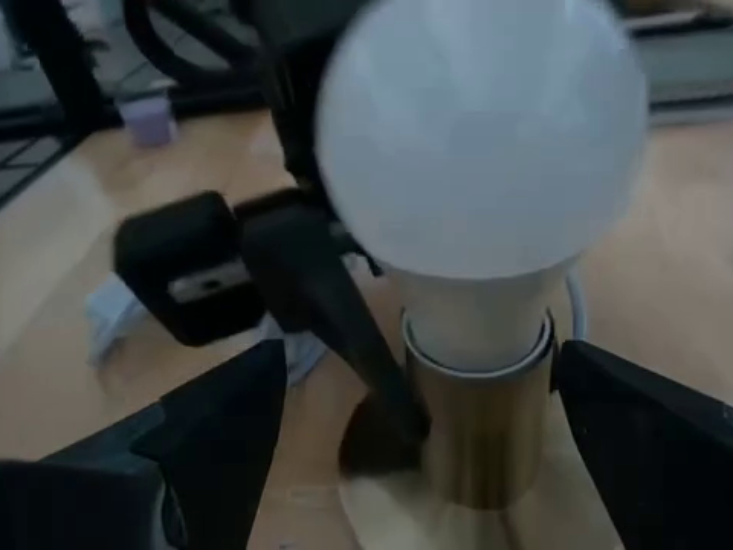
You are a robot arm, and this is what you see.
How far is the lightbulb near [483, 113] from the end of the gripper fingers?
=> 0.054 meters
